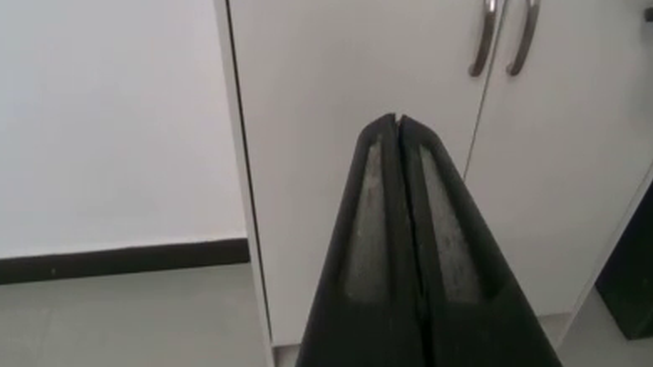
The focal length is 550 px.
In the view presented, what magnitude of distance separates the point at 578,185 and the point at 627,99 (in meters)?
0.132

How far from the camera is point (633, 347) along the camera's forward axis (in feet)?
3.290

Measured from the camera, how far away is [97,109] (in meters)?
0.830

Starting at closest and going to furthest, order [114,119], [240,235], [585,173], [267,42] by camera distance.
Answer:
1. [267,42]
2. [585,173]
3. [114,119]
4. [240,235]

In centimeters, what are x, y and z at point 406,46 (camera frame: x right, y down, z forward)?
(7.2, -12.4, 48.4)

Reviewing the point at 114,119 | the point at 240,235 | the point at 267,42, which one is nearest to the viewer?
the point at 267,42

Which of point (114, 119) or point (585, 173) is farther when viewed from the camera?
point (114, 119)

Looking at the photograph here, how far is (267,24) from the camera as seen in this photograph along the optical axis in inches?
17.58

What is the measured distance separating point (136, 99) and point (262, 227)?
33.9cm

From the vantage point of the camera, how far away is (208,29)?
29.50 inches

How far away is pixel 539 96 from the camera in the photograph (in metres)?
0.553

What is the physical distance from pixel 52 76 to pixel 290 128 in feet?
1.462

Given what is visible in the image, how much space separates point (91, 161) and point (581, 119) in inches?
28.77

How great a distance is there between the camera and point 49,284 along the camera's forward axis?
107.0cm

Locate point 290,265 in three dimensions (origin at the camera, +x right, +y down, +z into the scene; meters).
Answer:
(-0.044, 0.101, 0.686)

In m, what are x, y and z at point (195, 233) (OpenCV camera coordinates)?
(-0.245, 0.093, 1.044)

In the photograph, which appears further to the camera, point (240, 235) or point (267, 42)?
point (240, 235)

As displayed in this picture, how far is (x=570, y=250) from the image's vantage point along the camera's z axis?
30.18 inches

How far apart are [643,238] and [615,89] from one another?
462 mm

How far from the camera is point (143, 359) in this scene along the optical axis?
0.980 meters

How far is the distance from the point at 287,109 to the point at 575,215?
1.401 ft

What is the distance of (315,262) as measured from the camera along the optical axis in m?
0.688

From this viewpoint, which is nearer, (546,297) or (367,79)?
(367,79)
